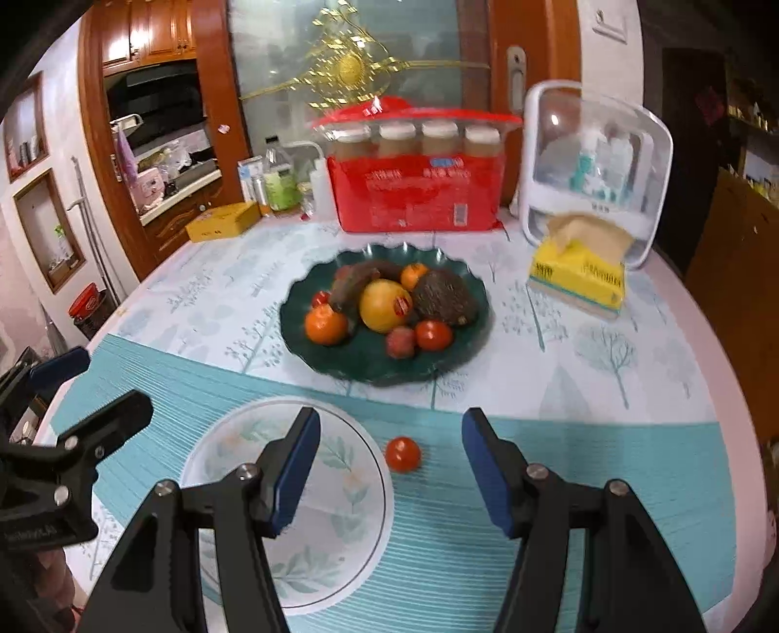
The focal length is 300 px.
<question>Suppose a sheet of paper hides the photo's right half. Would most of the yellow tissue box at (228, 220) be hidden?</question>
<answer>no</answer>
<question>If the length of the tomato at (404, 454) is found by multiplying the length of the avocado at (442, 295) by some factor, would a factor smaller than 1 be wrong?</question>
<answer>no</answer>
